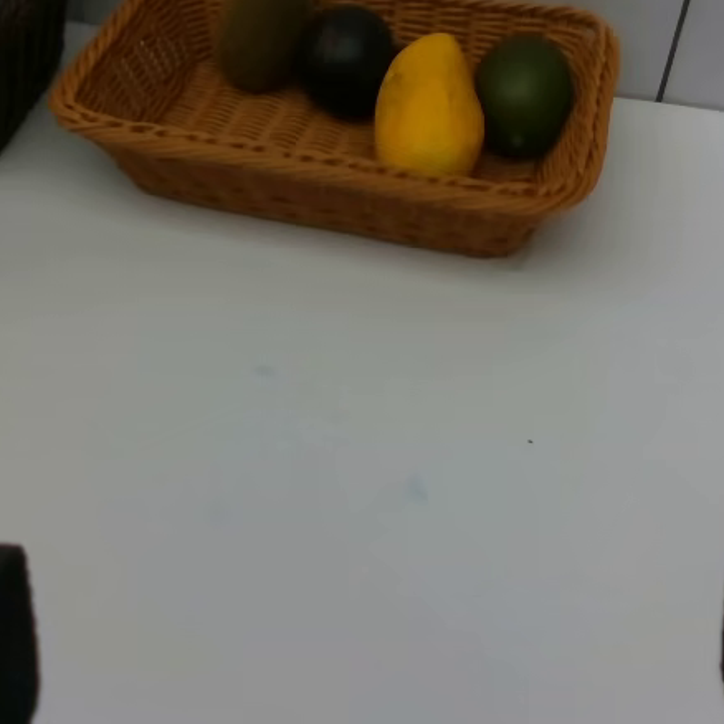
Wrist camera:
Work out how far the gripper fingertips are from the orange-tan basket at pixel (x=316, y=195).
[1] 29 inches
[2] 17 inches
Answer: 2
